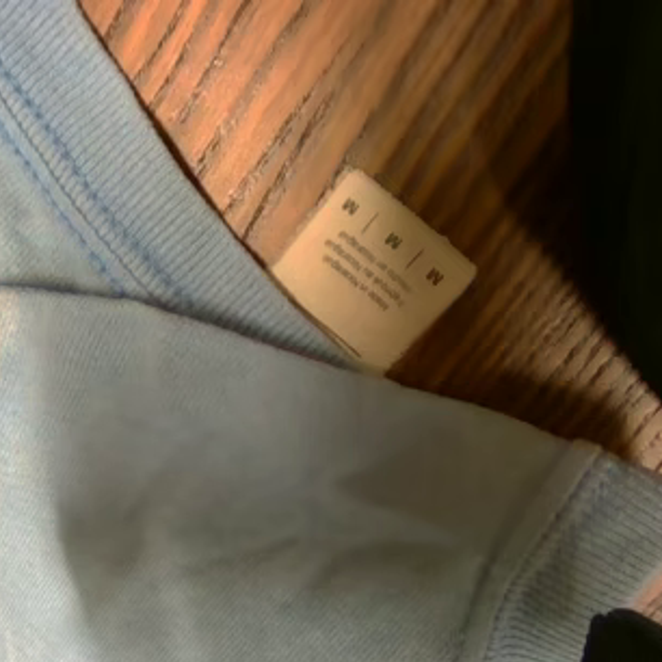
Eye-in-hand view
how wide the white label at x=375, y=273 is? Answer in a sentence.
The white label at x=375, y=273 measures 2.6 cm across.
